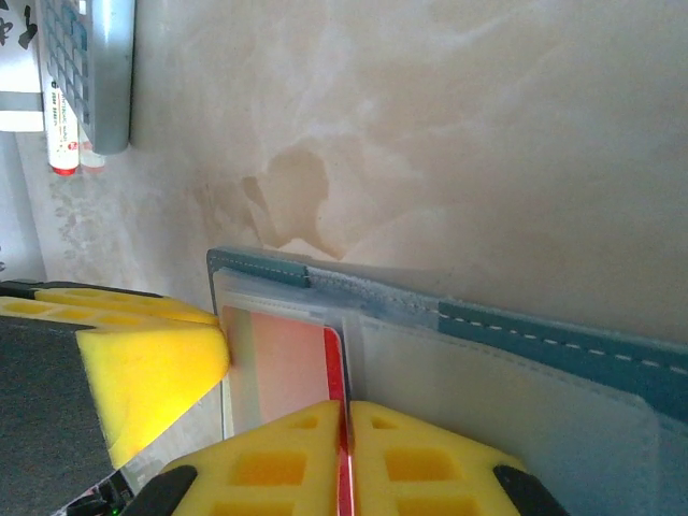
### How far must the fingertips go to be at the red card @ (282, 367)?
2.7 cm

